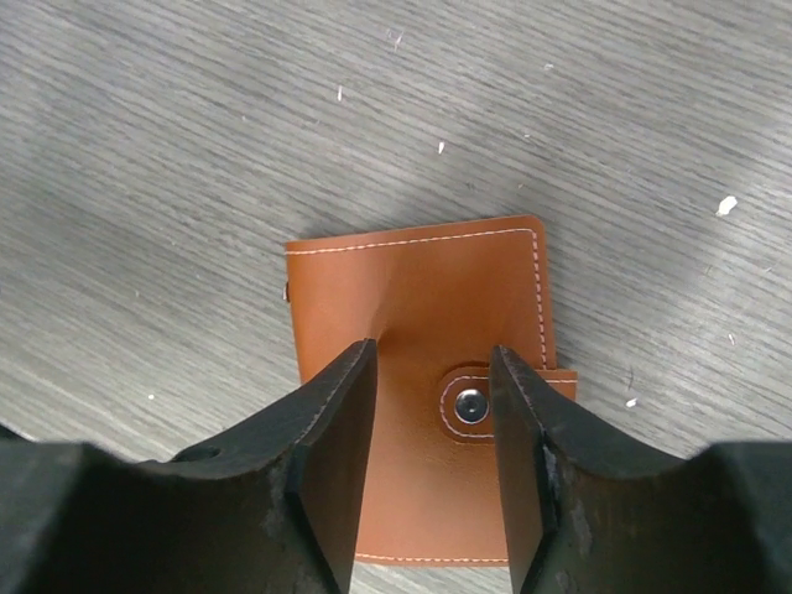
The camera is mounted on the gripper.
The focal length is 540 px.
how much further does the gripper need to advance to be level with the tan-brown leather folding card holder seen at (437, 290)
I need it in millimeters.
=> 16 millimeters
